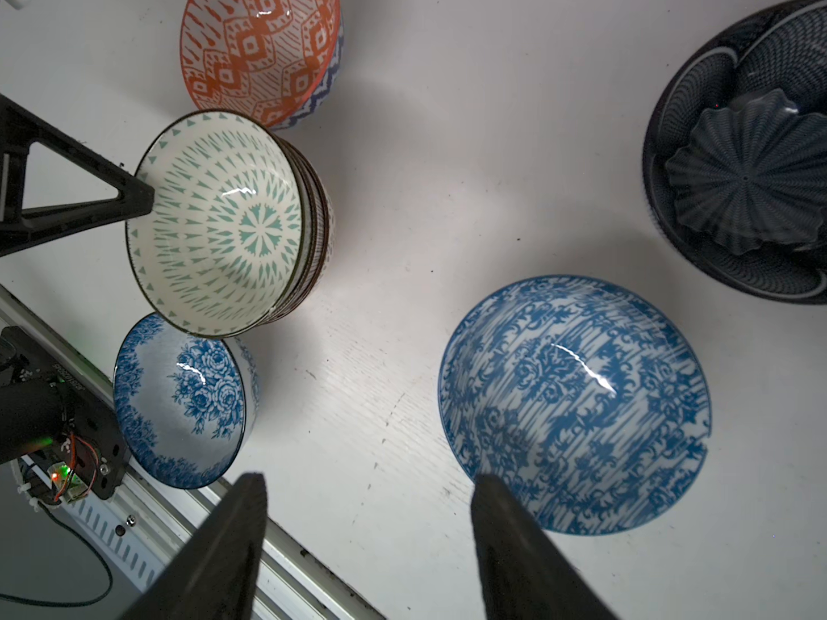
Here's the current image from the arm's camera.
Lateral shift needed to align the end effector with the blue bowl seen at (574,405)?
right: 12.3 cm
how far till the fingertips are even with the blue bowl
10.6 cm
